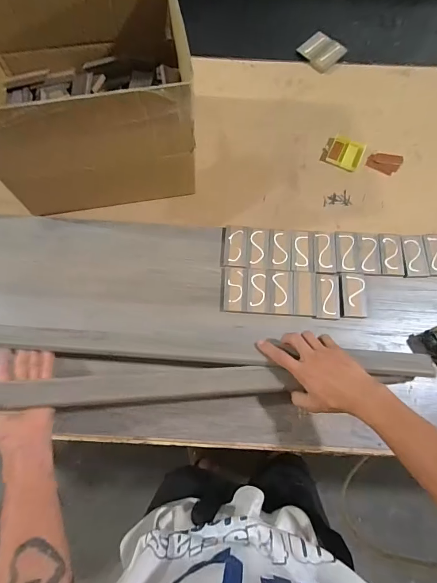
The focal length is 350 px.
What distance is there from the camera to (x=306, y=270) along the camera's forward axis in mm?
630

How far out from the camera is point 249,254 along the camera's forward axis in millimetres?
639

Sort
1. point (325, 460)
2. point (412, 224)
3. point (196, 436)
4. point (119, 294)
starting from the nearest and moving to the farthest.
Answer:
point (196, 436), point (119, 294), point (412, 224), point (325, 460)

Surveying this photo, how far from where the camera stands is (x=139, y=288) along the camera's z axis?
2.027ft

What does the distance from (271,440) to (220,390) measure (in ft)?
0.399

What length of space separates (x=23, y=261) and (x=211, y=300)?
0.343m

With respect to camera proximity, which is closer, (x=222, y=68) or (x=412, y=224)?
(x=412, y=224)

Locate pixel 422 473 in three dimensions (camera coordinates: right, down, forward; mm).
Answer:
(227, 203, 391)

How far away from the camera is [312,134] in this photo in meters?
0.745

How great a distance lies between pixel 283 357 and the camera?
52.8 centimetres

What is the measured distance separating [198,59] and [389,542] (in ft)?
5.671

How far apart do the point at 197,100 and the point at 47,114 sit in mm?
370

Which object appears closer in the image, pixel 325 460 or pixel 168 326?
pixel 168 326

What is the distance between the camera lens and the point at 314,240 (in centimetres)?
64.7

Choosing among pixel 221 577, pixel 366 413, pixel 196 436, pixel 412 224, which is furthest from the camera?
pixel 412 224

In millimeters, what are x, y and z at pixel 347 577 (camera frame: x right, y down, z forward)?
(129, 286, 351)

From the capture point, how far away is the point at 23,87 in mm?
625

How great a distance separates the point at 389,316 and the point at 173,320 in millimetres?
379

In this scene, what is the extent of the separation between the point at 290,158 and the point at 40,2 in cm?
49.2

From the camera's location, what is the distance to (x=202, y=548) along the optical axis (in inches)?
14.62

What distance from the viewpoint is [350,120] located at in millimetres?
763

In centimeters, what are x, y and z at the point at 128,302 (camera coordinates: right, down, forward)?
(-15.7, 1.9, 61.0)

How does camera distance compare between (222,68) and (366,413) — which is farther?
(222,68)
